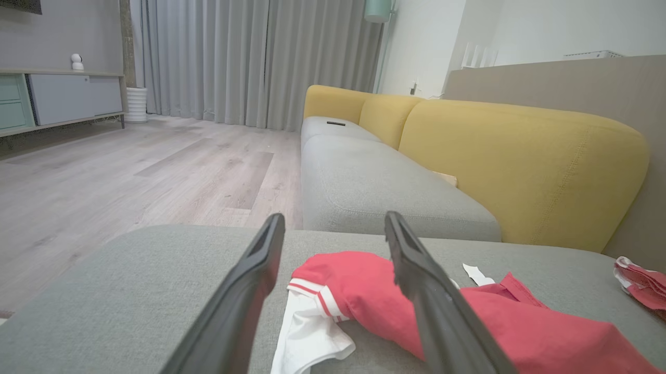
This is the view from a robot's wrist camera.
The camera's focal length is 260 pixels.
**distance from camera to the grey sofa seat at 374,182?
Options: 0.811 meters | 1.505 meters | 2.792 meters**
0.811 meters

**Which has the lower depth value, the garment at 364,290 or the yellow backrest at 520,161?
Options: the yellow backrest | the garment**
the garment

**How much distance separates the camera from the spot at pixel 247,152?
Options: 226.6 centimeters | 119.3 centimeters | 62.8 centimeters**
226.6 centimeters

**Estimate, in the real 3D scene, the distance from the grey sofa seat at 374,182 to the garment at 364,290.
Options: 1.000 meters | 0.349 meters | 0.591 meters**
0.591 meters

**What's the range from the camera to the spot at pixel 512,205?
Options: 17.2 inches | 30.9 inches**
30.9 inches

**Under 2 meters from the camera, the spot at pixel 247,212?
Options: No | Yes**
Yes

